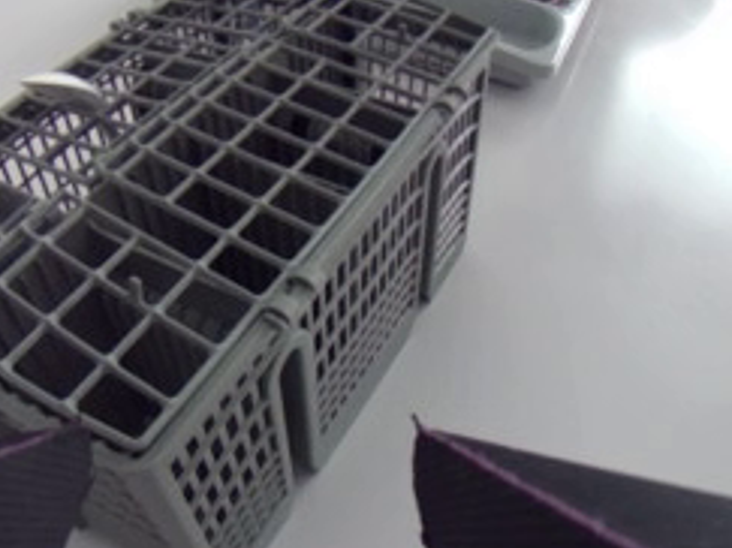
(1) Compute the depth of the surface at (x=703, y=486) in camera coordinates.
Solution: about 25.4 cm
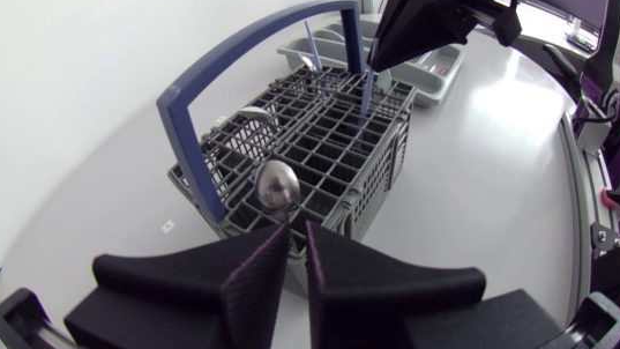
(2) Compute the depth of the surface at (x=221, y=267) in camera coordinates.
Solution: about 5.3 cm
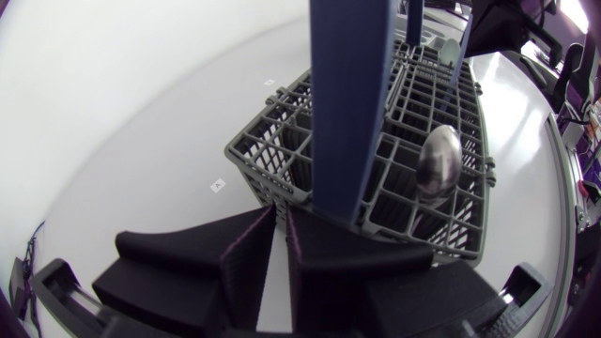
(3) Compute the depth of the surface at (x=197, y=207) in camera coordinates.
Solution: about 23.6 cm
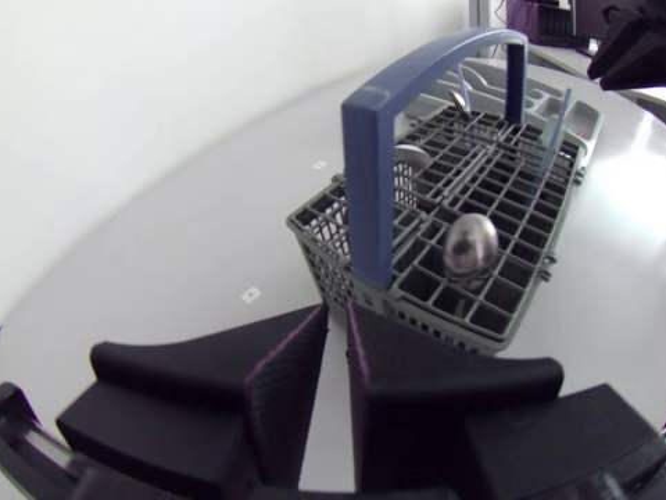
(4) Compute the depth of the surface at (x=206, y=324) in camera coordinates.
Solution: about 30.0 cm
